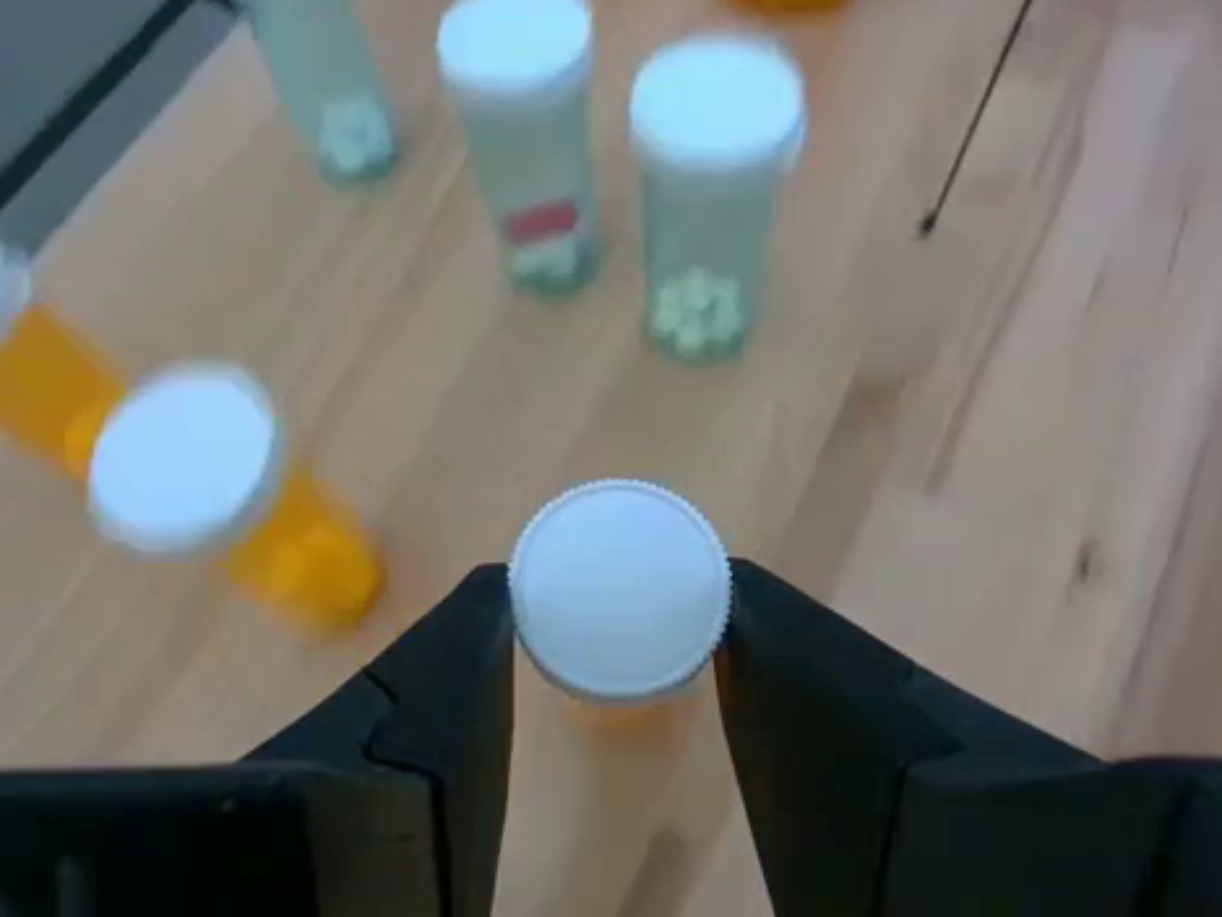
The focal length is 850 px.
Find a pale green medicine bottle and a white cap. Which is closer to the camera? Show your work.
Pale green medicine bottle: at (720, 84), depth ≈ 13.1 cm
White cap: at (616, 561), depth ≈ 10.1 cm
Depths: 10.1 < 13.1
Closer: white cap
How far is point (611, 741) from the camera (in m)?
0.291
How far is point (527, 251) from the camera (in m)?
0.184
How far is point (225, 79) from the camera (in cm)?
23.4
